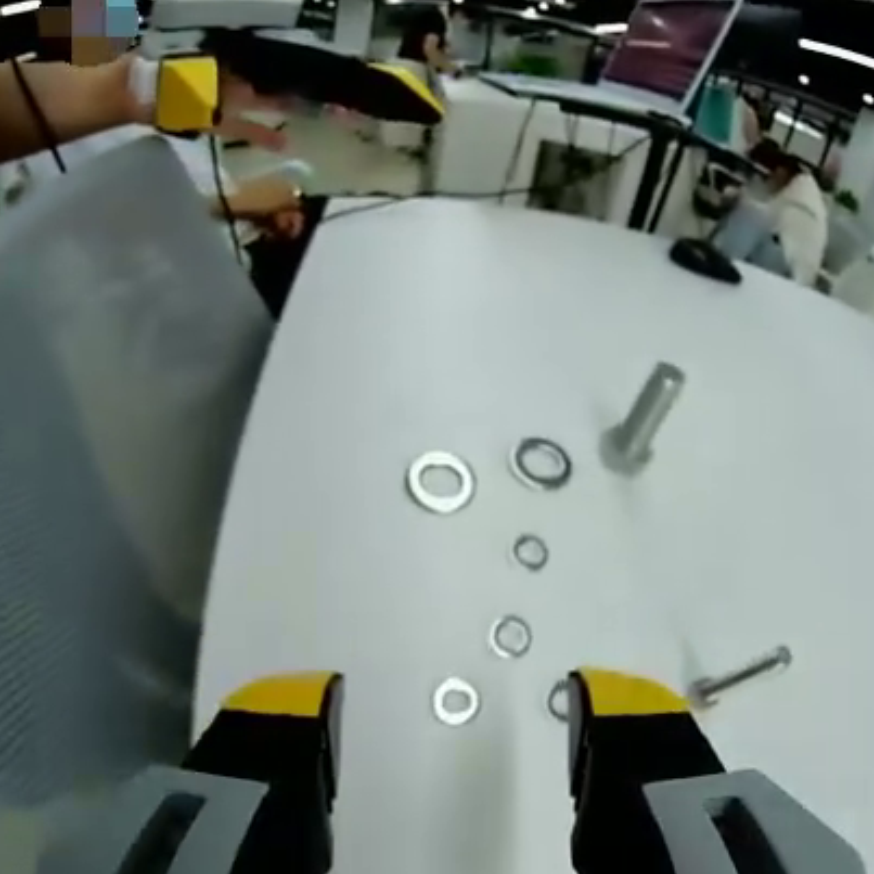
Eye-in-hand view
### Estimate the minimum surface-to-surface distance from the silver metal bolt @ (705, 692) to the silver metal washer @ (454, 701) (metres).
0.102

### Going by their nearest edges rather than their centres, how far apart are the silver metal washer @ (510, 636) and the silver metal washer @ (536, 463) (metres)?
0.072

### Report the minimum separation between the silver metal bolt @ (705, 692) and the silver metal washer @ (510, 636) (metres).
0.083

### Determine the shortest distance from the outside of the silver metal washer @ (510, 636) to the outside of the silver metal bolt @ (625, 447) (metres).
0.110

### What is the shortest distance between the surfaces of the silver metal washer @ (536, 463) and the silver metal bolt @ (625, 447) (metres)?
0.024

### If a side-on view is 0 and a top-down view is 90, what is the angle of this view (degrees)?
48

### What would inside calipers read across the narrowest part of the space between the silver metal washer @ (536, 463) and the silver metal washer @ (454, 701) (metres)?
0.107

